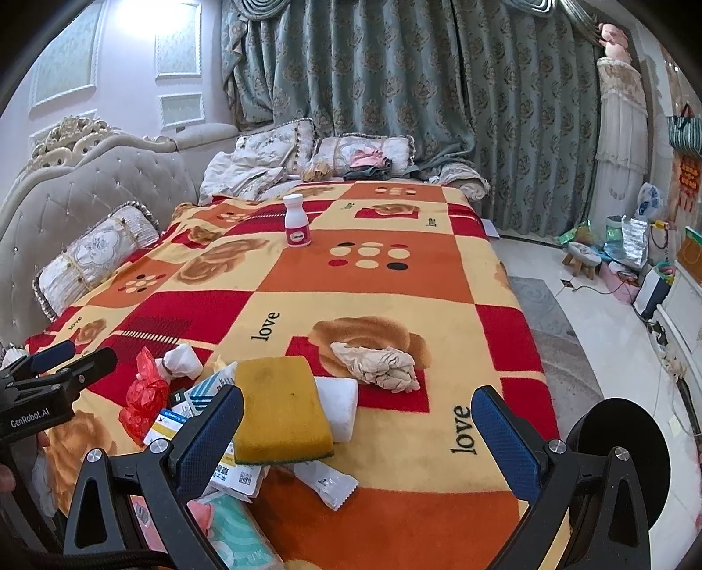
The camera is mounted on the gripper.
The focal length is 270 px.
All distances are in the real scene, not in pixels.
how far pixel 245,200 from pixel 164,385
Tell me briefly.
Looks like 129.0 centimeters.
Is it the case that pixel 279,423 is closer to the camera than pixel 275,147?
Yes
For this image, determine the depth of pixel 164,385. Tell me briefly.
Looks like 22.6 centimeters.
